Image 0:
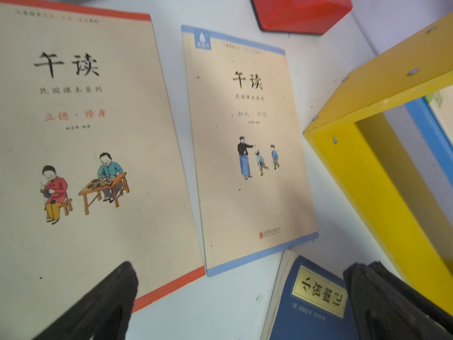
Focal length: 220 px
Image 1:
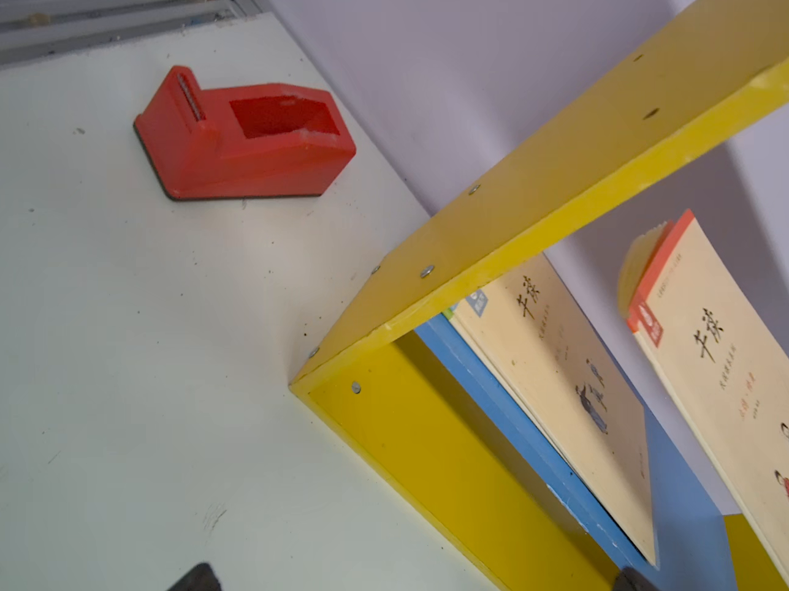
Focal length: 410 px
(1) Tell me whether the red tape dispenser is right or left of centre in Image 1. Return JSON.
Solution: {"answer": "left"}
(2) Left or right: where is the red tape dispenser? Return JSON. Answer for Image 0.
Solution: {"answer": "right"}
